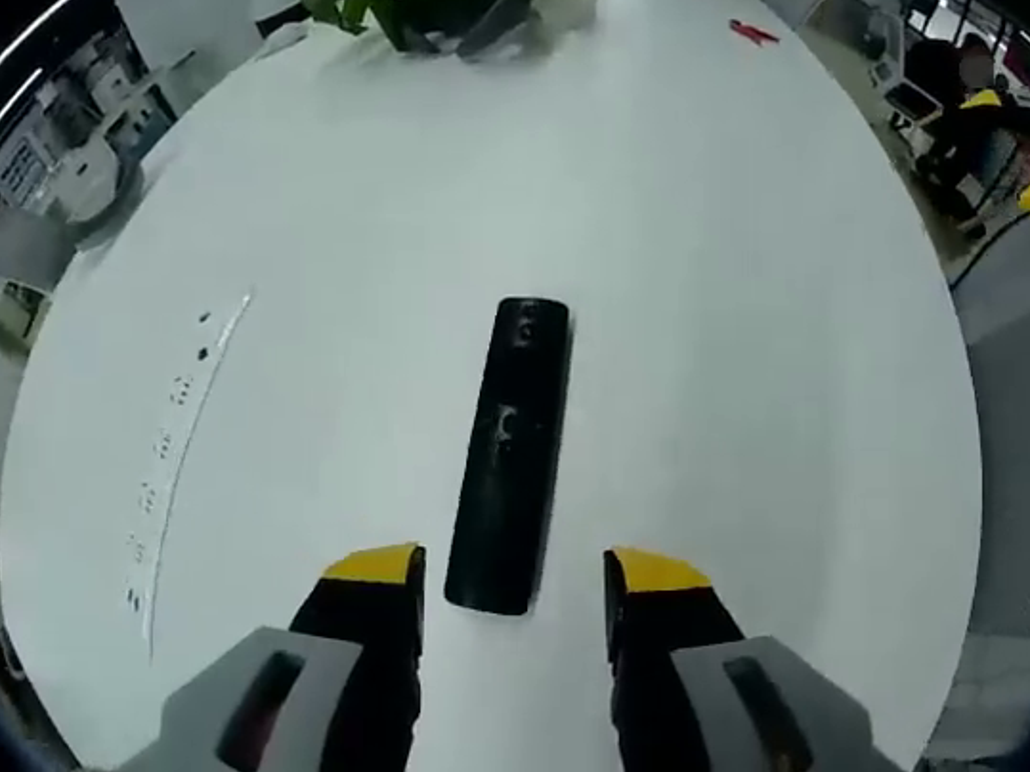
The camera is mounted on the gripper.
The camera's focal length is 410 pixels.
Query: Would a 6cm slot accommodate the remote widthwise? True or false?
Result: True.
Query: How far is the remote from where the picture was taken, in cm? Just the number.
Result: 17.4
